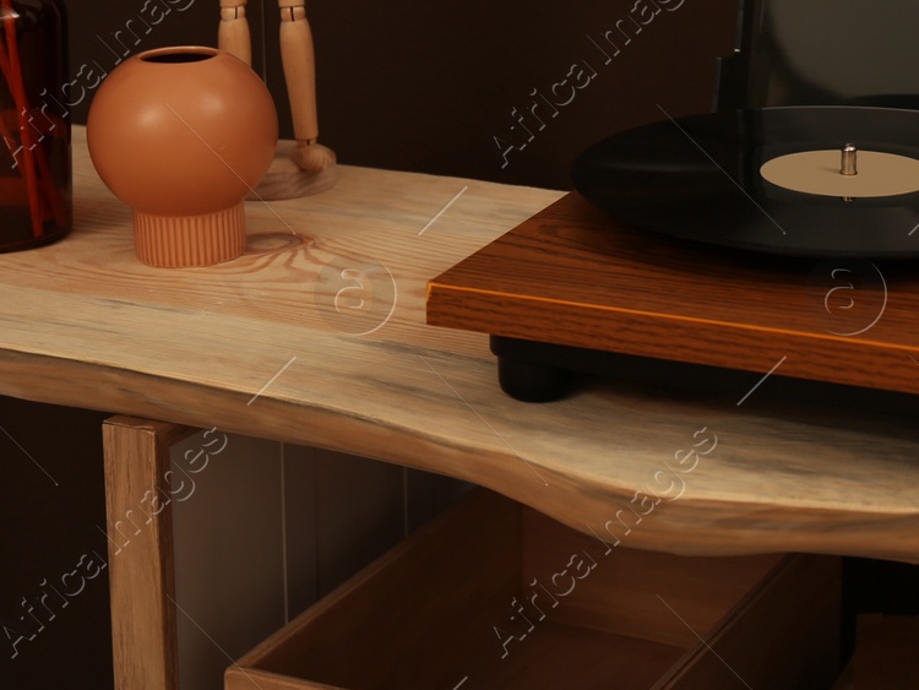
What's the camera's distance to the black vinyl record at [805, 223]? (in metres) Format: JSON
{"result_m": 1.170}
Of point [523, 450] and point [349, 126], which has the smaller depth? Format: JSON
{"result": "point [523, 450]"}
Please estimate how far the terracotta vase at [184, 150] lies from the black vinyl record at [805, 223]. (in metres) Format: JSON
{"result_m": 0.325}
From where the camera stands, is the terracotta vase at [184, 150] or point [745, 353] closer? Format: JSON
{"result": "point [745, 353]"}
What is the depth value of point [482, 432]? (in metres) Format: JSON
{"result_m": 1.170}
